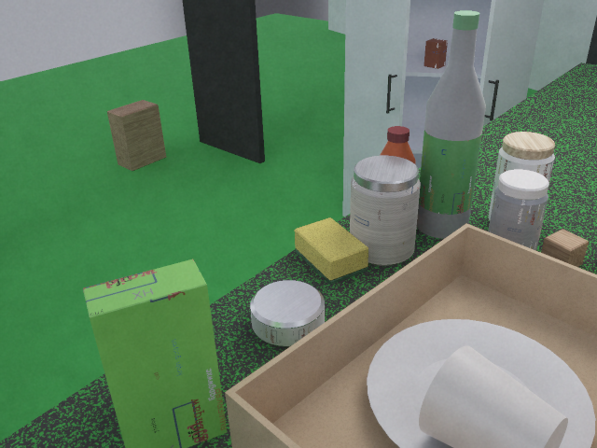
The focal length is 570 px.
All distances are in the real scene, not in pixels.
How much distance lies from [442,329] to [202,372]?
0.908ft

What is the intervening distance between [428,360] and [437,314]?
0.086 meters

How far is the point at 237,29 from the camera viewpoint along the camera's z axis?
108.34 inches

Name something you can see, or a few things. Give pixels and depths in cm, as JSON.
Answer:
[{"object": "cube", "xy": [565, 247], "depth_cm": 72.5}, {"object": "sponge", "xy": [331, 250], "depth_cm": 73.4}, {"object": "cup", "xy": [486, 408], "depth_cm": 45.6}, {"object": "box", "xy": [159, 356], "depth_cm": 46.4}]

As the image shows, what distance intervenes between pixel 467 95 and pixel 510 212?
156 millimetres

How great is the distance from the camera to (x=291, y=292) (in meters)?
0.666

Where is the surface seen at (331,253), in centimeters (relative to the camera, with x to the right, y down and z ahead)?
(4.2, 3.7, 72.8)

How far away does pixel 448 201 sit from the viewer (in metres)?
0.789

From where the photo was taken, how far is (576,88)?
1.375 metres

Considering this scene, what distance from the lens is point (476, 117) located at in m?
0.731

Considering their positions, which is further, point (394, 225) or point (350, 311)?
point (394, 225)

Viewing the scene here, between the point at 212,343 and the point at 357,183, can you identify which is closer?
the point at 212,343

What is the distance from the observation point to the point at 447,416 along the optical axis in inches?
18.48

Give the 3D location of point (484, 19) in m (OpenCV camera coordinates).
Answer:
(0.734, -0.808, 2.262)

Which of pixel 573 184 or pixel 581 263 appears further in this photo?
pixel 573 184

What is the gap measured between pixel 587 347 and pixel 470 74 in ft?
1.149

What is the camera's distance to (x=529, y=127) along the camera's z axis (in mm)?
1171

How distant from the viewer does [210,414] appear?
1.706ft
